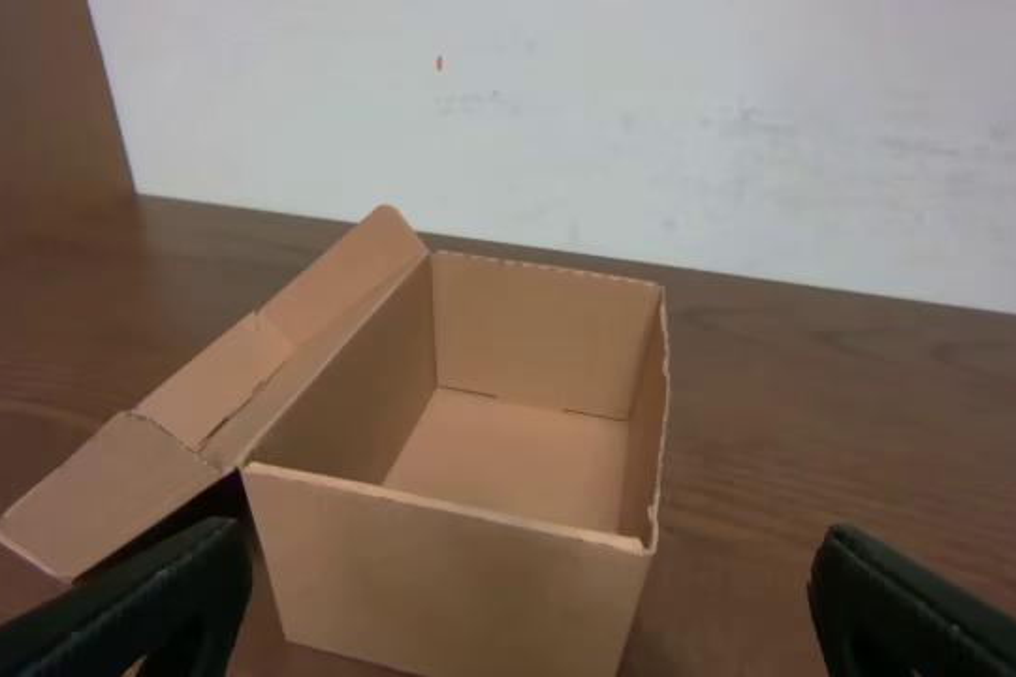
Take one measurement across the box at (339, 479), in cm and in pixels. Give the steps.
Actual size ≈ 22.7 cm
Edge pixels: (295, 641), (408, 228)
Apparent size = √((408 − 295)² + (641 − 228)²) = 428 px
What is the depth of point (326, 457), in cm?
27.2
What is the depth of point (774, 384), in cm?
44.9
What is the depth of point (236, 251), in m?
0.577
